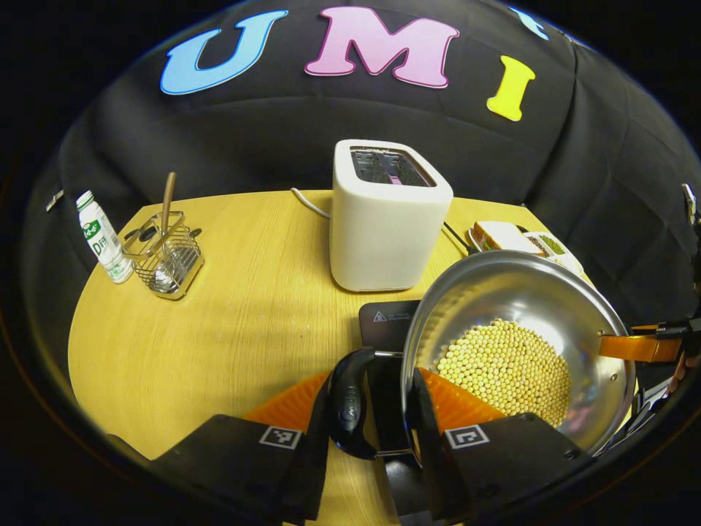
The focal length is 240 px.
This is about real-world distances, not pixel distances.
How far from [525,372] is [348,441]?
0.202 m

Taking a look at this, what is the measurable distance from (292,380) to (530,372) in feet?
0.846

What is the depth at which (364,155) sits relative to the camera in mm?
296

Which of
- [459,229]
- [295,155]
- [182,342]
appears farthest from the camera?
[295,155]

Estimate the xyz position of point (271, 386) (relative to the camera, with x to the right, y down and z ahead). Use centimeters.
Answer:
(-8.9, 14.9, 20.9)

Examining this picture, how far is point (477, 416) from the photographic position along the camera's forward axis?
70 millimetres

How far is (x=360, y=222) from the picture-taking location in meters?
0.218

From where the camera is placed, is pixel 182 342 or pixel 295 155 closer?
pixel 182 342

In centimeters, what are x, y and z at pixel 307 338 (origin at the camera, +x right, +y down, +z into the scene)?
(-5.2, 10.1, 25.9)

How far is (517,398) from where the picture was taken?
146 mm

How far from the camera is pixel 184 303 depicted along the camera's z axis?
0.904 feet

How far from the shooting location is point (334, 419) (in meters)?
0.093

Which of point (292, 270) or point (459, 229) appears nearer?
point (292, 270)

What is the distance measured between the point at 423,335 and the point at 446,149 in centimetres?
61.9

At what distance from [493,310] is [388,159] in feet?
0.858

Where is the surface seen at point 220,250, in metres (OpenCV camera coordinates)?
(-0.226, -0.025, 0.362)

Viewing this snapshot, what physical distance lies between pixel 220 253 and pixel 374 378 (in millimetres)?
330

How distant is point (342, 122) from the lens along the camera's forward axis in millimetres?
483

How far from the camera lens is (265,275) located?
0.330 m

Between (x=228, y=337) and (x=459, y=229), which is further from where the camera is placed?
(x=459, y=229)

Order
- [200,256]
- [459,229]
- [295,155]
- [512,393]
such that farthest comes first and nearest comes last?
[295,155], [459,229], [200,256], [512,393]

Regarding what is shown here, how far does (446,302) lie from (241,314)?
0.246m

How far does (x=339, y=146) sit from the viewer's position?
11.69 inches
